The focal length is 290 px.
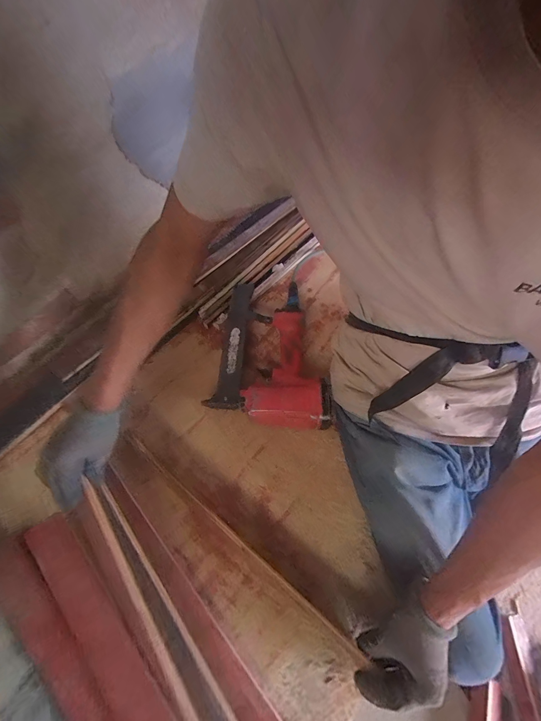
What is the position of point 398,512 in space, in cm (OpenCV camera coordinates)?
(19.7, 23.4, 45.0)

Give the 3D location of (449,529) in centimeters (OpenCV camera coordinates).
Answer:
(26.0, 24.6, 42.5)

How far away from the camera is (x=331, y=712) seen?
1.327ft

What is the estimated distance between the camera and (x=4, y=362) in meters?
0.589

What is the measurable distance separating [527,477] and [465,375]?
0.442 feet

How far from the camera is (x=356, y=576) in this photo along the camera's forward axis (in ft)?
1.537

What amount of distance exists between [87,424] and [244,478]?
0.272 meters

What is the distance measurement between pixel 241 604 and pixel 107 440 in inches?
12.78

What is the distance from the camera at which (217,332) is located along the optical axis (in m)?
0.662

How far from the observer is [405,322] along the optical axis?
369 mm

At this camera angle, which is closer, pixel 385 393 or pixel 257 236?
pixel 385 393

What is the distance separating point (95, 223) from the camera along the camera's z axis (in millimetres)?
650

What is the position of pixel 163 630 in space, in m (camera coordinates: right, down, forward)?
(-0.149, 0.377, 0.409)

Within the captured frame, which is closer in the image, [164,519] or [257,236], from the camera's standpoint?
[164,519]

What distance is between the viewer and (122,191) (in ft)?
1.978

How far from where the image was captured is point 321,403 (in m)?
0.510

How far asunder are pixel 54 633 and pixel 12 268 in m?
0.583

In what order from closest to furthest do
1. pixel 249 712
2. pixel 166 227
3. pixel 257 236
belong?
pixel 166 227, pixel 249 712, pixel 257 236

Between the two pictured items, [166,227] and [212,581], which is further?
[212,581]

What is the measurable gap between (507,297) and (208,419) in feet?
1.604

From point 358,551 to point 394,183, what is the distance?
0.528 m

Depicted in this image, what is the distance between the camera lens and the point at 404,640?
1.178 ft

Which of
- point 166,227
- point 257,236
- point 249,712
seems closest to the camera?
point 166,227
